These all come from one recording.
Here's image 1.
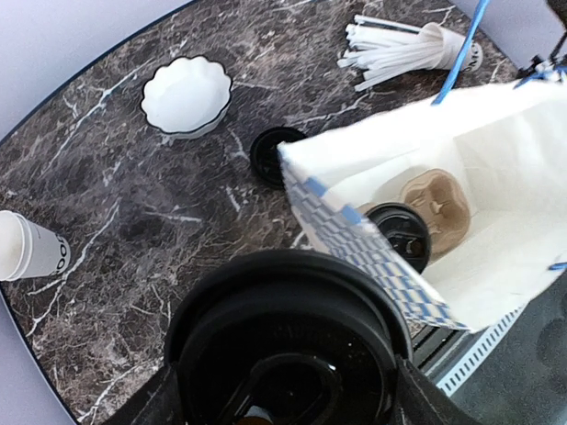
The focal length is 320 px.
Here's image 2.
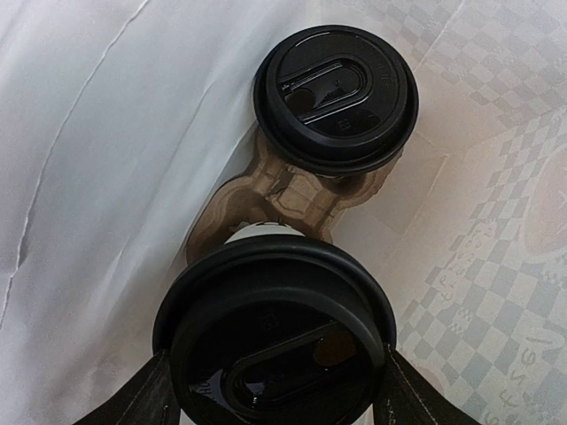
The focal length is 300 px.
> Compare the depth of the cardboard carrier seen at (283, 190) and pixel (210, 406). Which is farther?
The cardboard carrier seen at (283, 190)
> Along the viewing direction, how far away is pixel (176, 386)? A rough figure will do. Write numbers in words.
Nine centimetres
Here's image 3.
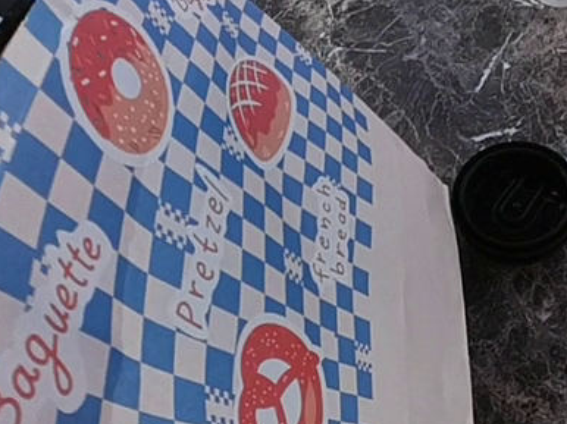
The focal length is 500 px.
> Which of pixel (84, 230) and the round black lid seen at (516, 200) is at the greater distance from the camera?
The round black lid seen at (516, 200)
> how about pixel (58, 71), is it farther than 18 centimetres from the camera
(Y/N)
N
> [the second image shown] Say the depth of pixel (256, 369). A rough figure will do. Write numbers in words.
Nine centimetres
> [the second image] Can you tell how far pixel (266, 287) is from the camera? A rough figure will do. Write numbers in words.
Nine centimetres
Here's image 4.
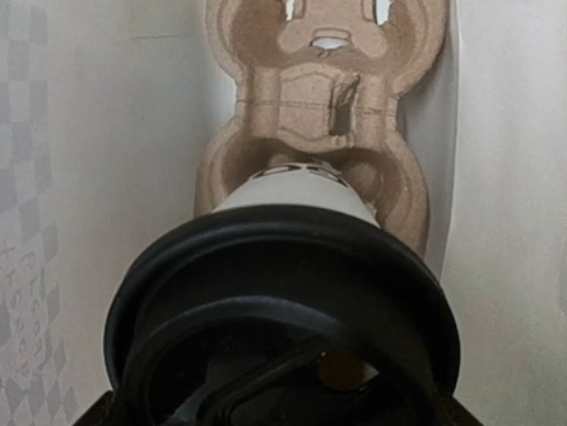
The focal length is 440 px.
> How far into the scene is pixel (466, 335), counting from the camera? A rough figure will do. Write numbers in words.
Twenty-two centimetres
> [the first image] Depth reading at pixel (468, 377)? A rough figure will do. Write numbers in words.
Thirty-nine centimetres
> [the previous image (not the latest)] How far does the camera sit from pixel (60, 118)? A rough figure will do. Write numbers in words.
Twelve centimetres
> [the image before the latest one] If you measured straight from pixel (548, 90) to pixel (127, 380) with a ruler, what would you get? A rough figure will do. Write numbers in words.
Forty-one centimetres
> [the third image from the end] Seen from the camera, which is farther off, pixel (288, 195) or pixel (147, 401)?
Pixel (288, 195)
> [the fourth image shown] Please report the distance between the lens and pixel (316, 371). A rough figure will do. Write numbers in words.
Nine centimetres
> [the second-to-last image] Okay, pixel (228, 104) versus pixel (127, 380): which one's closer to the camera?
Pixel (127, 380)
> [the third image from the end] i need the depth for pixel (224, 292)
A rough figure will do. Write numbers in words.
Nine centimetres
